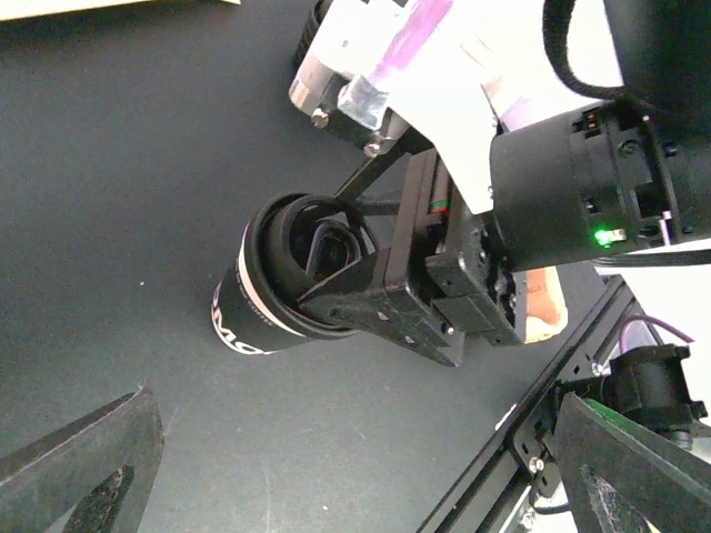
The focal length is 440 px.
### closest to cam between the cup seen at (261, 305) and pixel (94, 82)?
cup seen at (261, 305)

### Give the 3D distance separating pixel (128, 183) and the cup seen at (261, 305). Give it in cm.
16.8

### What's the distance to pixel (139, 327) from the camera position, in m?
0.287

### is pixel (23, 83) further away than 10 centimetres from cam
Yes.

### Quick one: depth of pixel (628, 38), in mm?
97

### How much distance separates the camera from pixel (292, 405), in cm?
32.4

